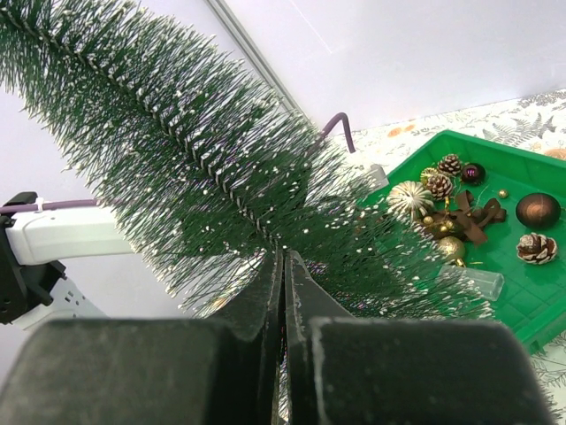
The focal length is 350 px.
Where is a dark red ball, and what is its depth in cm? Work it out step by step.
Position in the image: (474, 173)
Edge pixels: (461, 173), (485, 173)
Span in the image = 485 − 461 = 24 px
Actual span ≈ 3.6 cm
Distance = focal length × actual span ÷ span in the image = 350 × 3.6 ÷ 24 = 52.5 cm
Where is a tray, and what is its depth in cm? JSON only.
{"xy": [529, 305], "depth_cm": 39.6}
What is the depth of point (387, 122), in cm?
90.2
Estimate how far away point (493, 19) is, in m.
0.585
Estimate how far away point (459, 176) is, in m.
0.604
